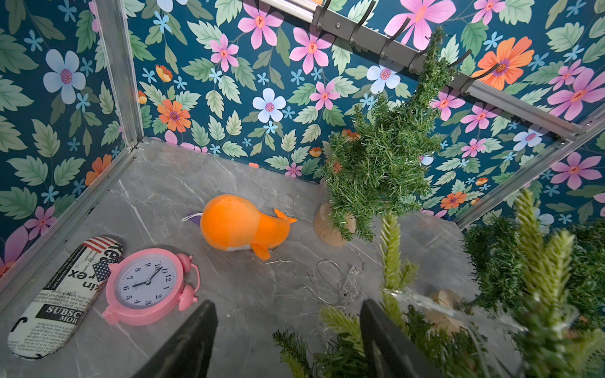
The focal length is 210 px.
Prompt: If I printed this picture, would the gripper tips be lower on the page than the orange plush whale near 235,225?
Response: Yes.

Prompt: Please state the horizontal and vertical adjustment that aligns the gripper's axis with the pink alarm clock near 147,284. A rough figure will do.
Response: The in-plane displacement from the gripper axis to the pink alarm clock near 147,284 amounts to 231 millimeters to the left and 190 millimeters down.

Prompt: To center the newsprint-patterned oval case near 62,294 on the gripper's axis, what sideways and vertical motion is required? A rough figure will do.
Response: The in-plane displacement from the gripper axis to the newsprint-patterned oval case near 62,294 amounts to 322 millimeters to the left and 168 millimeters down.

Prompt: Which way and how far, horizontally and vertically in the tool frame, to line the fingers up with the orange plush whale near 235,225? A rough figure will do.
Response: The alignment correction needed for the orange plush whale near 235,225 in the gripper's own frame is 108 millimeters to the left and 150 millimeters down.

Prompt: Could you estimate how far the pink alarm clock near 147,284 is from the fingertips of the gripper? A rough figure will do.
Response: The straight-line distance between the gripper tips and the pink alarm clock near 147,284 is 347 millimeters.

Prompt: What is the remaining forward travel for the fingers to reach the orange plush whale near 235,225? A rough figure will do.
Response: The approach-axis offset between the TCP and the orange plush whale near 235,225 is 270 millimeters.

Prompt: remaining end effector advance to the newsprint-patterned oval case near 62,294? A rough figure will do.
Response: Only counting the approach direction, the newsprint-patterned oval case near 62,294 is forward of the fingertip plane by 140 millimeters.

